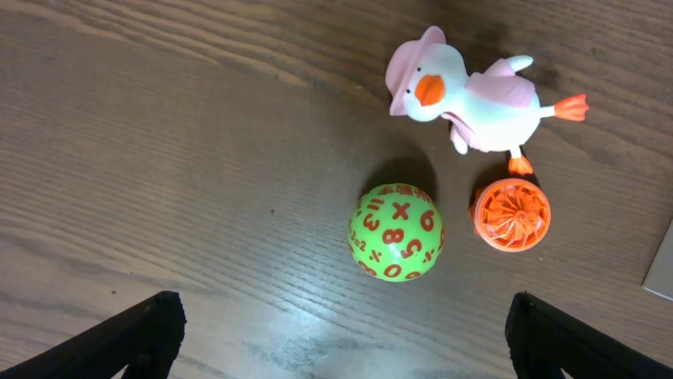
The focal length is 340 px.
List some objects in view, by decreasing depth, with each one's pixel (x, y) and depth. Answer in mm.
orange plastic wheel: [512, 215], 236 mm
duck figurine: [495, 110], 217 mm
green ball: [396, 232], 205 mm

